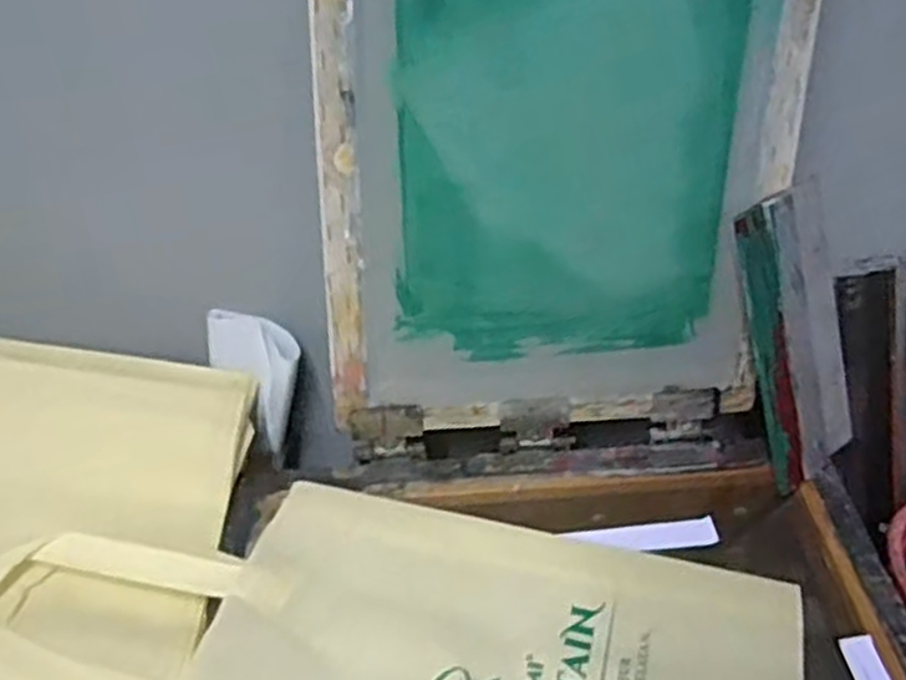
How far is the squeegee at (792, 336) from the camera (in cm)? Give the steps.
Edges: (774, 194), (815, 475)
Actual size ≈ 22.7 cm
Apparent size = sqrt((815 - 774)^2 + (475 - 194)^2) = 284 px
Focal length ≈ 860 px
Depth = focal length * actual size / apparent size = 860 * 22.7 / 284 = 68.7 cm
